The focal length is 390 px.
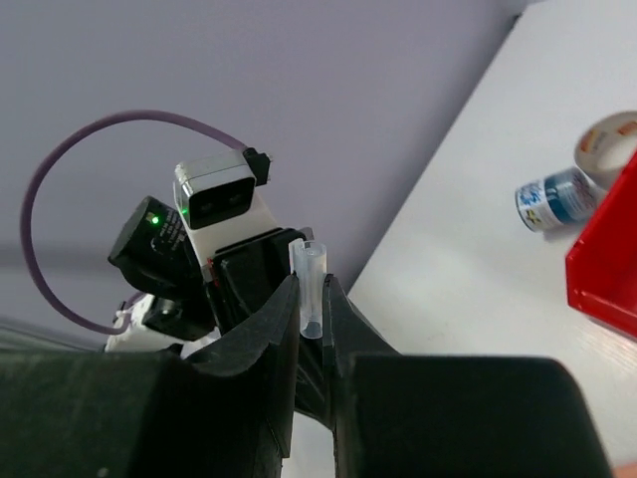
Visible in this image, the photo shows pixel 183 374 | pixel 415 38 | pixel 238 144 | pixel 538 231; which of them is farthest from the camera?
pixel 415 38

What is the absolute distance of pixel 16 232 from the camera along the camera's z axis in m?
0.639

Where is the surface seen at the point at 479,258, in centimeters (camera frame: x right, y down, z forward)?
(23.3, 3.4, 59.8)

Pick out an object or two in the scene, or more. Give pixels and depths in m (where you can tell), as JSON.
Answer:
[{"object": "small clear pen cap", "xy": [311, 261]}, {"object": "tan tape ring", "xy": [609, 139]}, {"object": "blue-white roll", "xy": [556, 195], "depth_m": 0.467}]

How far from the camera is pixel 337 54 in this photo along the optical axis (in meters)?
0.740

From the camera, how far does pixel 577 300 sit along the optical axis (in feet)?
1.354

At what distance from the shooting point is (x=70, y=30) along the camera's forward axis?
0.593m

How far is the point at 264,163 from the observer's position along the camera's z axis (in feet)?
0.788

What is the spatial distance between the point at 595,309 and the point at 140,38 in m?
0.738

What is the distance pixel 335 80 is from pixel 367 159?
0.171 metres

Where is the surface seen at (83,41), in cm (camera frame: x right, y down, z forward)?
(-38.1, -30.4, 60.2)

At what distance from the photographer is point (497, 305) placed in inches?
21.07

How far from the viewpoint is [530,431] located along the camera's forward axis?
30 mm

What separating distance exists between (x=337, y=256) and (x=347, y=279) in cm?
6.2

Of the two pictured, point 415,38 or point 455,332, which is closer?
point 455,332

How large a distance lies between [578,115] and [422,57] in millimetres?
346

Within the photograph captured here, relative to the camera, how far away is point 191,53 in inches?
25.88

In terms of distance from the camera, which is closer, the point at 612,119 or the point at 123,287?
the point at 612,119
